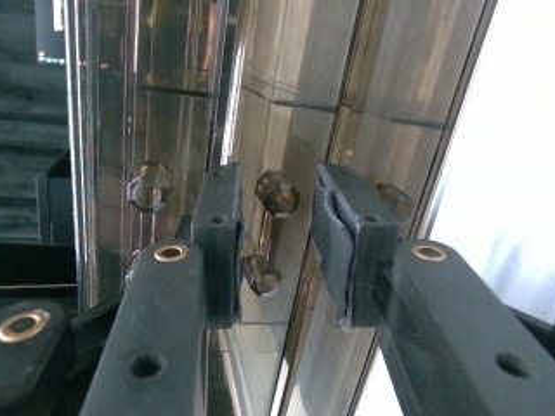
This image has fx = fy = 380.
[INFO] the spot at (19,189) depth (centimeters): 165
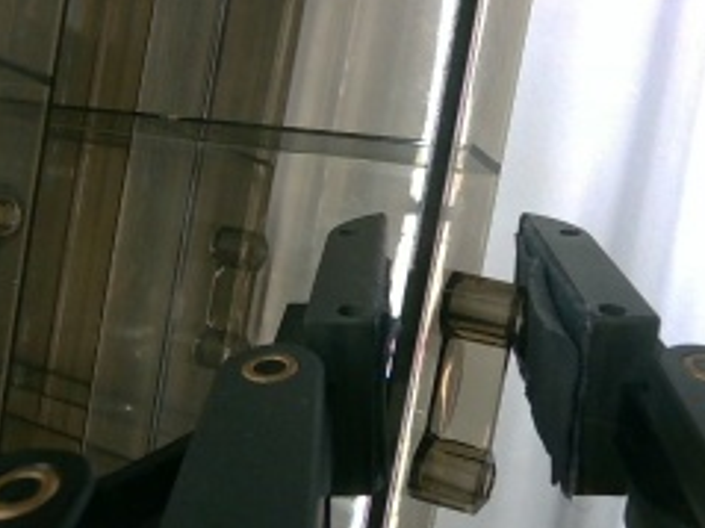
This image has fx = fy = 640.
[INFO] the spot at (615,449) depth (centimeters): 7
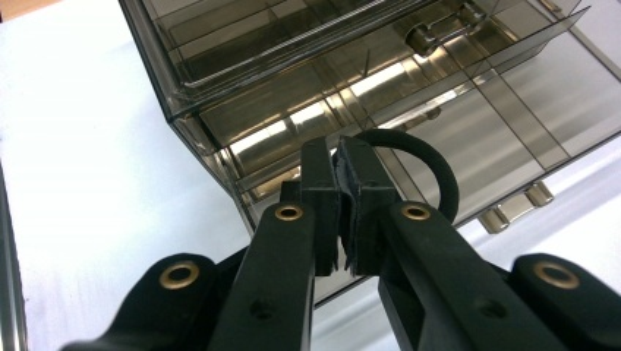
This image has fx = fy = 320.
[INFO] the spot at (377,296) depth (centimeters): 18
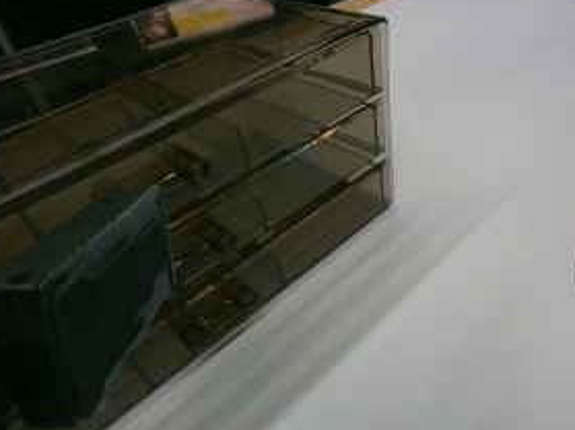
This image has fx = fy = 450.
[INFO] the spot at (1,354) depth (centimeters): 6
